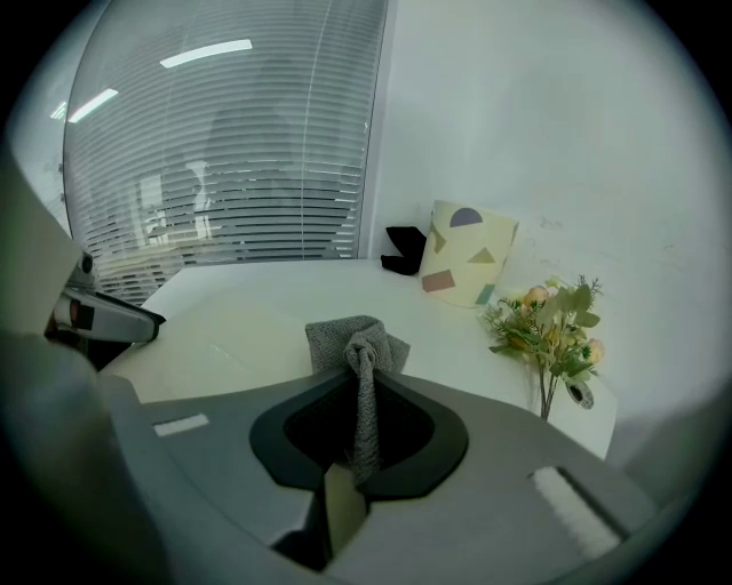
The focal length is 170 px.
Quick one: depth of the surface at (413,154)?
0.381 m
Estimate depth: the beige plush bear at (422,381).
I'd need a view that shows the beige plush bear, and this one doesn't.
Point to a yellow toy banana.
I don't see a yellow toy banana.
